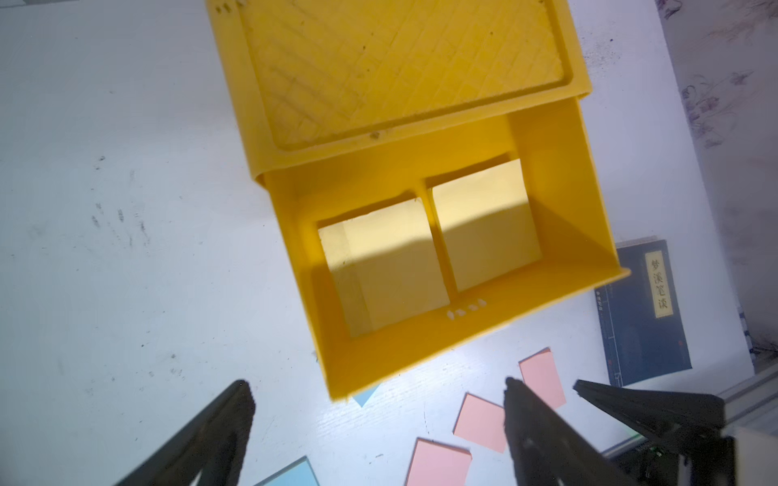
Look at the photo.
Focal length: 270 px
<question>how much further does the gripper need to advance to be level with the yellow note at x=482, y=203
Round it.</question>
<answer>5 inches</answer>
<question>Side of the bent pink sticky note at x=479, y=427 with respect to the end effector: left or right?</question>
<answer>right</answer>
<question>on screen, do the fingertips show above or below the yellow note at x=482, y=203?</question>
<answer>below</answer>
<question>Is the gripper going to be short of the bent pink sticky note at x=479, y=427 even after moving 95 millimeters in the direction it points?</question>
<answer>yes</answer>
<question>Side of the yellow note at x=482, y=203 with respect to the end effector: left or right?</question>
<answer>right</answer>
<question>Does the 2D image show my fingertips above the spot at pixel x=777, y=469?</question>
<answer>yes</answer>
